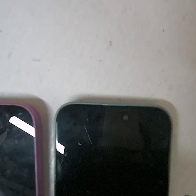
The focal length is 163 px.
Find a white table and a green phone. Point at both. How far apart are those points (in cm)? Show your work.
White table: at (103, 34), depth ≈ 10.4 cm
Green phone: at (113, 172), depth ≈ 10.4 cm
Difference across the image ≈ 8.3 cm
Depth difference = 10.4 - 10.4 = 0.0 cm
Straight-line distance = √(difference across the image² + depth difference²) = √(8.3² + 0.0²) = 8.3 cm
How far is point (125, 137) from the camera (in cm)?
10.3
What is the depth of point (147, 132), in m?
0.103
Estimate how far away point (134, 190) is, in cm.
10.5
